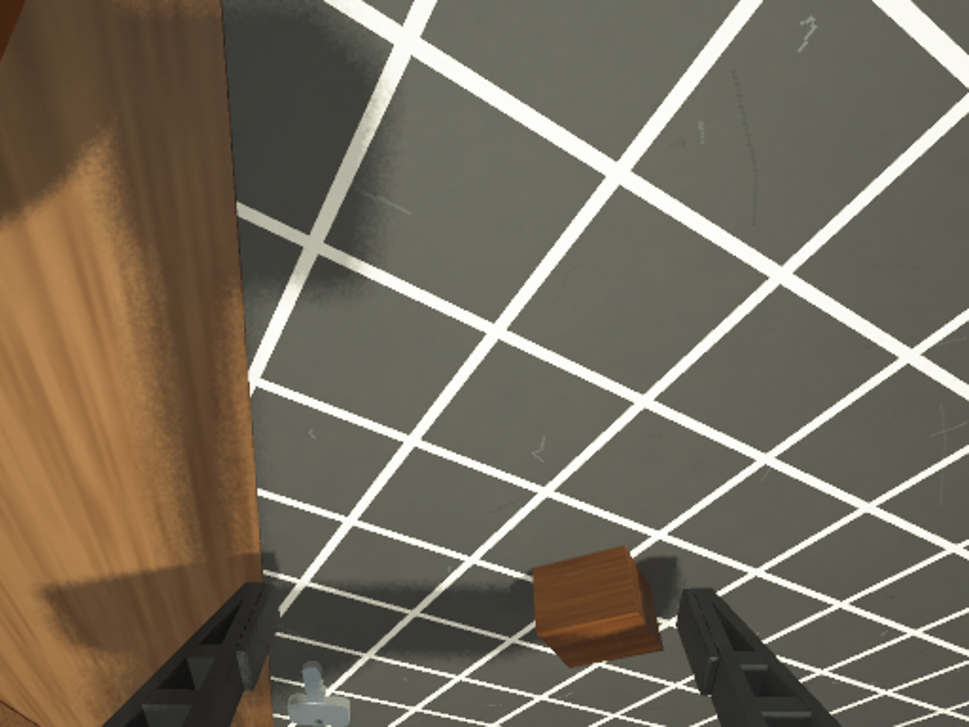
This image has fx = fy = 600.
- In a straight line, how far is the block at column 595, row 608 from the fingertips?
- The block at column 595, row 608 lies roughly 2.6 cm from the fingertips.
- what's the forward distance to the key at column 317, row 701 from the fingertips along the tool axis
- In the gripper's forward direction, the gap from the tips to the key at column 317, row 701 measures 3.5 cm.
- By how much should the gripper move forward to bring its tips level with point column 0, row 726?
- Along the tool axis, point column 0, row 726 sits beyond the tool tip by 3.4 cm.
